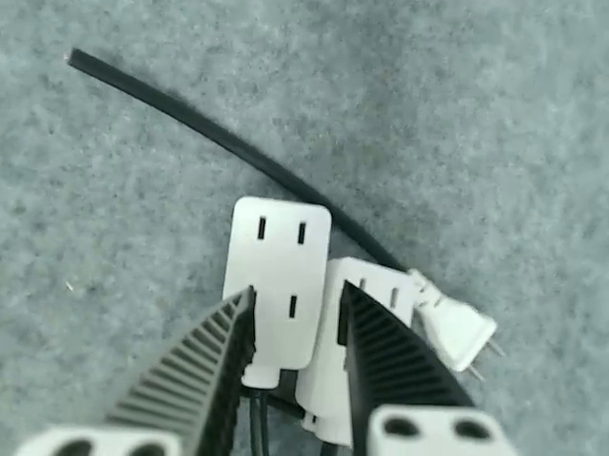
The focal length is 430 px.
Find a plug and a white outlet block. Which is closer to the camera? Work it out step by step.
Plug: pixel (458, 330), depth ~ 16.1 cm
White outlet block: pixel (280, 237), depth ~ 13.3 cm
Depths: 13.3 < 16.1
Closer: white outlet block
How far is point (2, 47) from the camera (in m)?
0.127
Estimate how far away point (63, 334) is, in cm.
13.1
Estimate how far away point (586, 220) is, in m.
0.196
